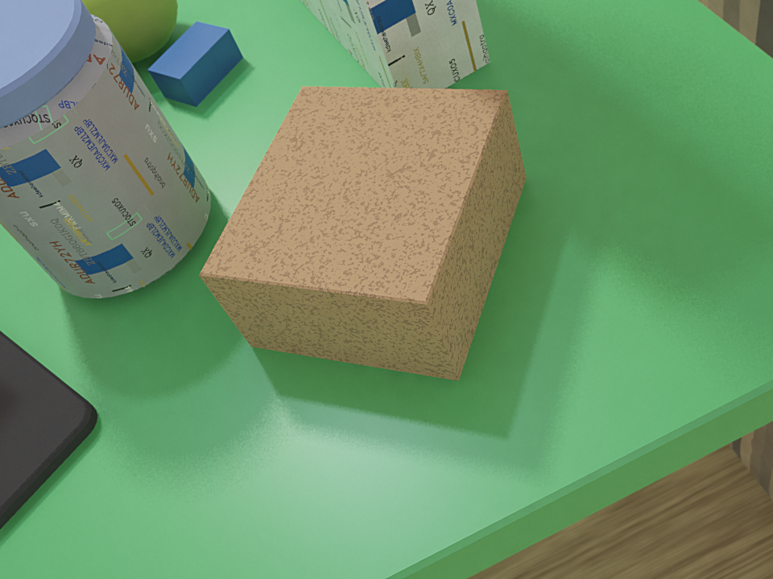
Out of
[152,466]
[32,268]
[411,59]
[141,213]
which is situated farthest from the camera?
[32,268]

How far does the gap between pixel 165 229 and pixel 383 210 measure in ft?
0.403

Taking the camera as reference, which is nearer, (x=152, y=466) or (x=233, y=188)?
(x=152, y=466)

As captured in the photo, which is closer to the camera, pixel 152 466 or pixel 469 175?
pixel 469 175

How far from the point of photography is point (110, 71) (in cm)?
35.8

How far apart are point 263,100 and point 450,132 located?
0.559 ft

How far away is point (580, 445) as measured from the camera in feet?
1.021

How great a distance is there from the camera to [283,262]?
0.331 m

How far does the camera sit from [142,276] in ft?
1.341

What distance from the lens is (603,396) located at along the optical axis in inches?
12.61

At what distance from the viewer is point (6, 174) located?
0.351 meters

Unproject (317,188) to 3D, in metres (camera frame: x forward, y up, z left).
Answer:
(0.350, 0.040, 0.028)

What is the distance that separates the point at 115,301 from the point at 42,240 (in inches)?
1.98

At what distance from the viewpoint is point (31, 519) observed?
35.8 cm

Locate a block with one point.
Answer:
[196,63]

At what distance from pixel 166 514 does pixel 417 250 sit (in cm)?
14.4

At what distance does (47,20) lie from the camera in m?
0.350

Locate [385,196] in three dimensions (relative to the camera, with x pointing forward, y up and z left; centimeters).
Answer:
(33.7, 3.6, 0.0)
